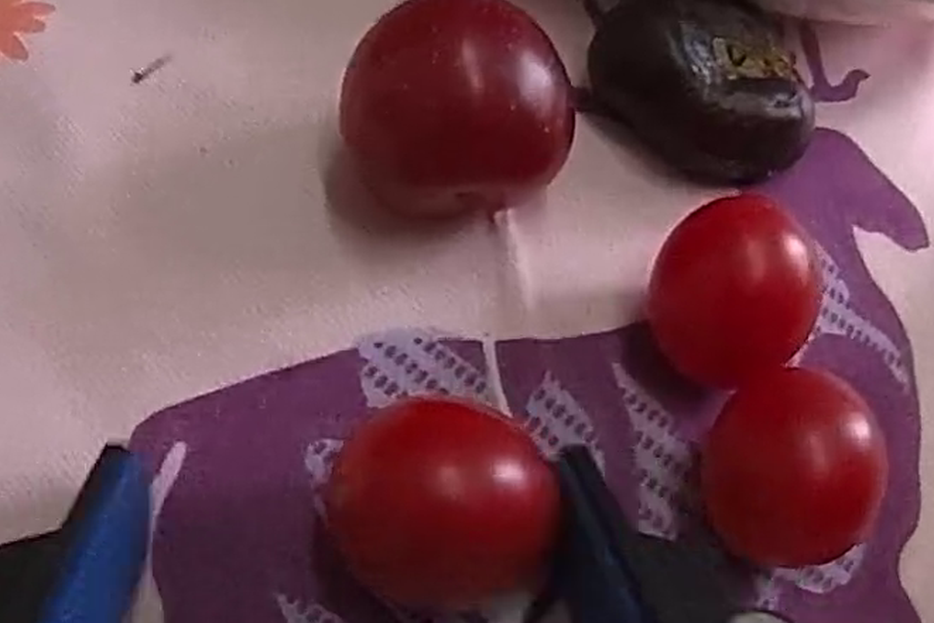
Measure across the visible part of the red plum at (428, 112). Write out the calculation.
Physical span ≈ 3.8 cm
Endpoints: (341, 142), (565, 67)
Apparent span = √((565 - 341)² + (142 - 67)²) = 236 px
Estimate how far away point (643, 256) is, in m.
0.150
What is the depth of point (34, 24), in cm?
17.7
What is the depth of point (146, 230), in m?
0.149
